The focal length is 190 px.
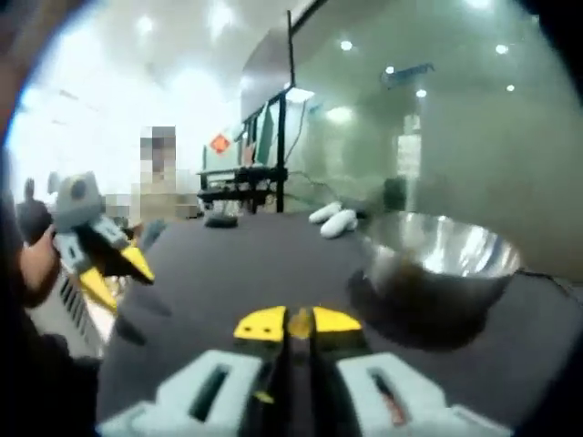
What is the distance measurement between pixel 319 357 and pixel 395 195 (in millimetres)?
686

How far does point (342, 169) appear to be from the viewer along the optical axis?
0.898 metres

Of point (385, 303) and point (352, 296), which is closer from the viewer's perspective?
point (385, 303)

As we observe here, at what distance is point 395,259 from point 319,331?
78mm

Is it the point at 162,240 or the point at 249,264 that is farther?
the point at 162,240

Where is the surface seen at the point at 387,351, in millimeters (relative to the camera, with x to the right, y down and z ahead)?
(80, 120, 130)

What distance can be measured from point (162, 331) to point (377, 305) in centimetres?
24.4

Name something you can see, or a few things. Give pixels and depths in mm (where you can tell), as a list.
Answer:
- candy (300,320)
- bowl (442,258): 215 mm

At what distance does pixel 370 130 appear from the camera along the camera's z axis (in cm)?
68.3

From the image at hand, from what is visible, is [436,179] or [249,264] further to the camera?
[436,179]

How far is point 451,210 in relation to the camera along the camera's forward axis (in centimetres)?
43.4

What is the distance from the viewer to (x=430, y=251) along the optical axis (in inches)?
9.03

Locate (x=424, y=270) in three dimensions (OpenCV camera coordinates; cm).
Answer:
(8.4, 3.4, 10.6)

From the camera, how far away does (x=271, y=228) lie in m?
0.518

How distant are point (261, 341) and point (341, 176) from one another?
0.911 meters

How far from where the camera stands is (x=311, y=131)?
108.4cm

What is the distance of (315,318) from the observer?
9.6 centimetres

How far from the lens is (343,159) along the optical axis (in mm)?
872
